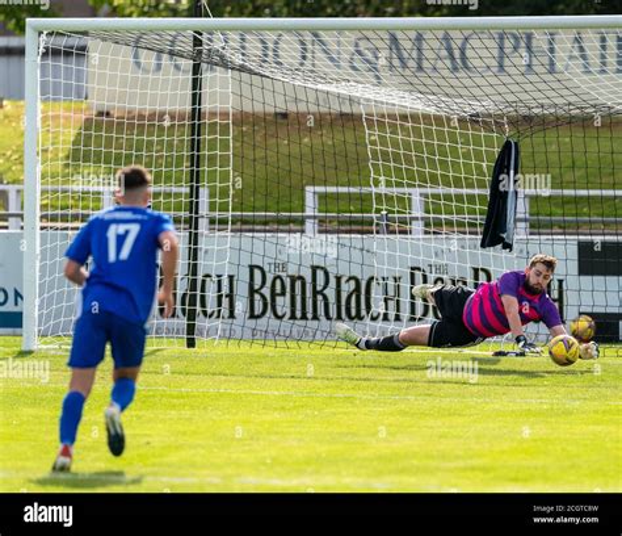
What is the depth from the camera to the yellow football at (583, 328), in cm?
1493.0
